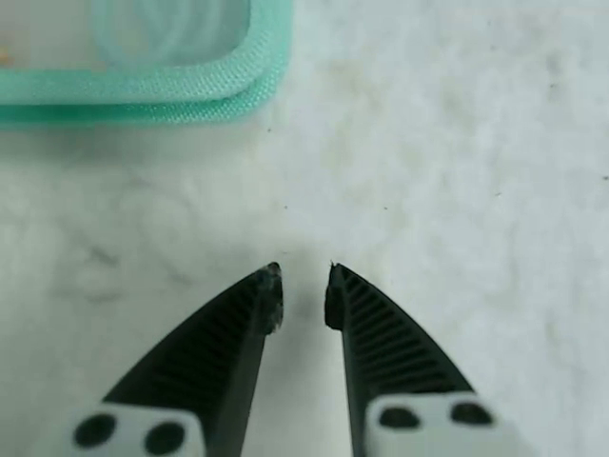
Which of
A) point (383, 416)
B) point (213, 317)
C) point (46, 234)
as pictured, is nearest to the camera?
point (383, 416)

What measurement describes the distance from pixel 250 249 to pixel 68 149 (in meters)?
0.08

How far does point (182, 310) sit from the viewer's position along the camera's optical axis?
0.16m

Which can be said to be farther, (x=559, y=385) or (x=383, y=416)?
(x=559, y=385)

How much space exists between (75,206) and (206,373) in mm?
107

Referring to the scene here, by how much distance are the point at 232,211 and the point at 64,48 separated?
0.09 m

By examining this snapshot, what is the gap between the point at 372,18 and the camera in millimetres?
170

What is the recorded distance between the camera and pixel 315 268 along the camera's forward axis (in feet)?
0.55

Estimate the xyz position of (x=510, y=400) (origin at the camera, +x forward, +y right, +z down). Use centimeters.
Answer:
(16.5, 7.5, 6.6)

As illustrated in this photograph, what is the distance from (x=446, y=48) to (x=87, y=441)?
0.575 ft

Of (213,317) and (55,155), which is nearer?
(213,317)

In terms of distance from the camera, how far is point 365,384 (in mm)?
94

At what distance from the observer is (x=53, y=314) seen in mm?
157

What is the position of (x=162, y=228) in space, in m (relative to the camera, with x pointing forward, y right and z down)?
(0.165, -0.058, 0.000)

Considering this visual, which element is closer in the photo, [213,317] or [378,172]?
[213,317]

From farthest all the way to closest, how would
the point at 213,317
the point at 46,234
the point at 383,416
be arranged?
the point at 46,234 > the point at 213,317 > the point at 383,416

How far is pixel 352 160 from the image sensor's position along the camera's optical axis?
17.2 cm

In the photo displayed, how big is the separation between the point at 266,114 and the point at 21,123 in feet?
0.29

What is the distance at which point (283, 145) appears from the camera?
17.0 centimetres

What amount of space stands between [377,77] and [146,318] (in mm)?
130

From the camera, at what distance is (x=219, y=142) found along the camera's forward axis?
166 mm

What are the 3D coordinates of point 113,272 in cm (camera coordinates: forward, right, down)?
(16.1, -7.5, 1.7)

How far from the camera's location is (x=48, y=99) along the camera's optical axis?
141 mm
